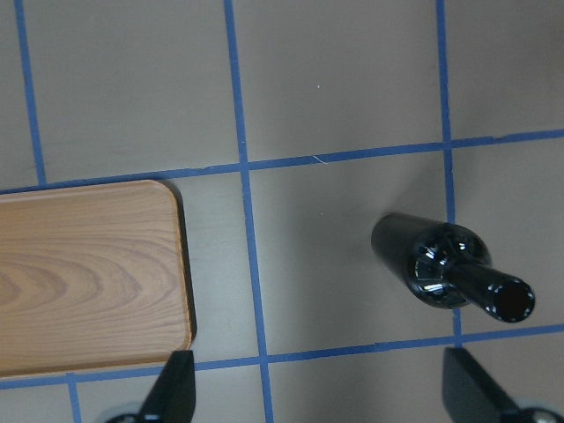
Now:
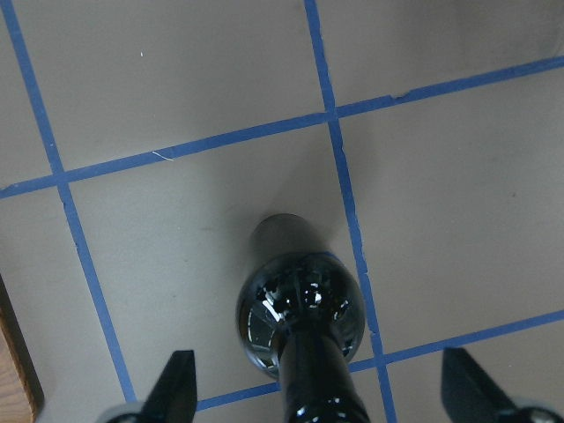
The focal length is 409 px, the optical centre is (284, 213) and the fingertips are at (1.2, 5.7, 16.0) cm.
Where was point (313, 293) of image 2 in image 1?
[461, 247]
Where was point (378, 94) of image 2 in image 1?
[483, 134]
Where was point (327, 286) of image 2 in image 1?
[469, 246]
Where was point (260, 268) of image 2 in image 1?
[415, 236]
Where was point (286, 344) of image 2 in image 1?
[454, 273]
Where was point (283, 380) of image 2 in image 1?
[466, 284]
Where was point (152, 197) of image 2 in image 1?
[306, 189]
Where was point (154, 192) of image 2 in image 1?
[309, 185]
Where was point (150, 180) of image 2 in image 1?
[307, 176]
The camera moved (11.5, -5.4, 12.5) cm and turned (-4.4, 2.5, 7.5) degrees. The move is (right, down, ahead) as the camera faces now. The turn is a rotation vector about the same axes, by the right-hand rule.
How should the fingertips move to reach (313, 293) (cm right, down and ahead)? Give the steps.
In image 1: (461, 247)
Lens distortion: small
Without the rotation = (461, 247) rotated by (4.4, -2.5, -7.5) degrees = (441, 194)
Shift in x = 441 - 313 = 128 px
Pixels from centre = 441 - 284 = 157 px
Depth = (focal length * move right - pixels from centre * move ahead) / shift = (409 * 11.5 - 157 * 12.5) / 128 = (4703.5 - 1962.5) / 128 = 2741 / 128 = 21.4 cm
Right of the camera = (x - centre x) * depth / focal length = (313 - 284) * 21.4 / 409 = 1.5 cm
Down from the camera = (y - centre y) * depth / focal length = (293 - 213) * 21.4 / 409 = 4.2 cm
From the fingertips = (right, down, depth) - fingertips = (1.5, 4.2, 21.4) - (1.2, 5.7, 16.0) = (0.3, -1.5, 5.4) cm
Between the fingers? no
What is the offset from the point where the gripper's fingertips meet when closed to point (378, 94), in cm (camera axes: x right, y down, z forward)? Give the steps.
In image 1: (483, 134)
Lens distortion: small
Without the rotation = (483, 134) rotated by (4.4, -2.5, -7.5) degrees = (451, 78)
Shift in x = 451 - 378 = 73 px
Pixels from centre = 451 - 284 = 167 px
Depth = (focal length * move right - pixels from centre * move ahead) / shift = (409 * 11.5 - 167 * 12.5) / 73 = (4703.5 - 2087.5) / 73 = 2616 / 73 = 35.8 cm
Right of the camera = (x - centre x) * depth / focal length = (378 - 284) * 35.8 / 409 = 8.2 cm
Down from the camera = (y - centre y) * depth / focal length = (94 - 213) * 35.8 / 409 = -10.4 cm
From the fingertips = (right, down, depth) - fingertips = (8.2, -10.4, 35.8) - (1.2, 5.7, 16.0) = (7.0, -16.1, 19.8) cm
Between the fingers? no
